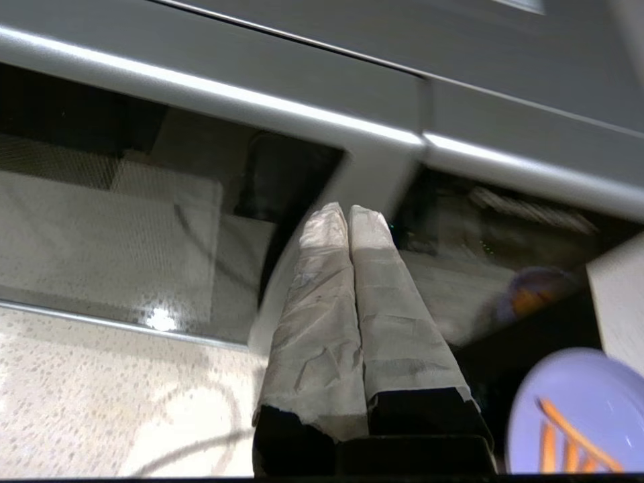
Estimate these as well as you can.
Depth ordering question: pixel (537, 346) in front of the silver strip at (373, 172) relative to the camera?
no

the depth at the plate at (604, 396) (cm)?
42.3

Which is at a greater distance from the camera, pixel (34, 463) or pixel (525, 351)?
pixel (525, 351)

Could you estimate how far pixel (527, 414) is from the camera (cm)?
39.3

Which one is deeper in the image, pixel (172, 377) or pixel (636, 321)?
pixel (636, 321)

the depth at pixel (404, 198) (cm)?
17.0

